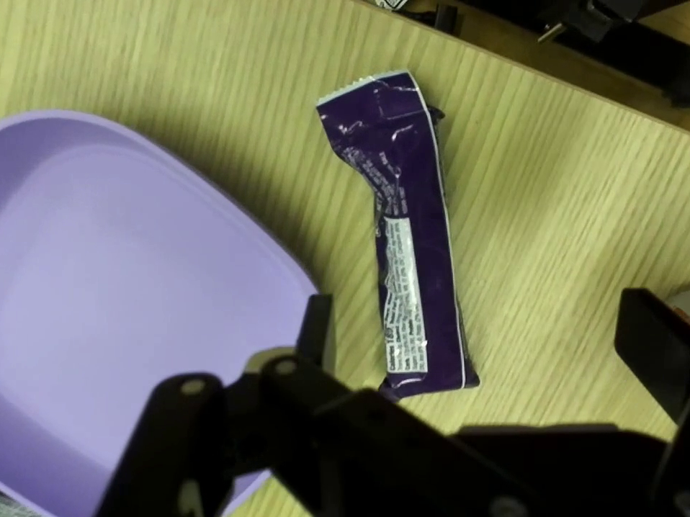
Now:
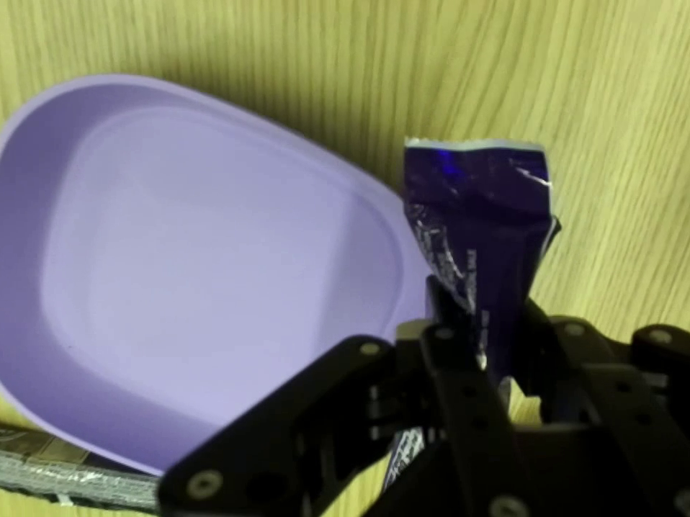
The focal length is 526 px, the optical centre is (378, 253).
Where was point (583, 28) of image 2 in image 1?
[496, 178]
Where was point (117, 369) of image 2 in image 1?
[8, 378]
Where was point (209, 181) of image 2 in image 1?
[151, 223]
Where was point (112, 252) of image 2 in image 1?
[42, 264]
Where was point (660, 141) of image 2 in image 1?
[546, 286]
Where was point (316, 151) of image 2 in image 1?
[247, 220]
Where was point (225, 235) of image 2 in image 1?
[151, 274]
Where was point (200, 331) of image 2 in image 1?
[102, 359]
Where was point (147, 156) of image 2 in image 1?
[102, 187]
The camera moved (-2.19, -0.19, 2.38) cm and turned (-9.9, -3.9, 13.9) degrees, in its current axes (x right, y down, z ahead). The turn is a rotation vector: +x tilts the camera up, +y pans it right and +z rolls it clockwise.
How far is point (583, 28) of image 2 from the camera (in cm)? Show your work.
In image 1: (496, 178)
Lens distortion: small
Corrected for the turn = (496, 178) rotated by (9.9, 3.9, -13.9) degrees = (506, 48)
Disparity in x = 506 - 583 = -77 px
Pixels from centre = 506 - 378 = 128 px
Depth = (focal length * move right - pixels from centre * move ahead) / disparity = (526 * (-2.19) - 128 * 2.38) / (-77) = (-1151.94 - 304.64) / (-77) = -1456.58 / (-77) = 18.9 cm
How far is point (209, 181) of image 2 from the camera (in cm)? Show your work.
In image 1: (151, 223)
Lens distortion: small
Corrected for the turn = (151, 223) rotated by (9.9, 3.9, -13.9) degrees = (177, 184)
Disparity in x = 177 - 209 = -32 px
Pixels from centre = 177 - 378 = -201 px
Depth = (focal length * move right - pixels from centre * move ahead) / disparity = (526 * (-2.19) - (-201) * 2.38) / (-32) = (-1151.94 - (-478.38)) / (-32) = -673.56 / (-32) = 21.0 cm
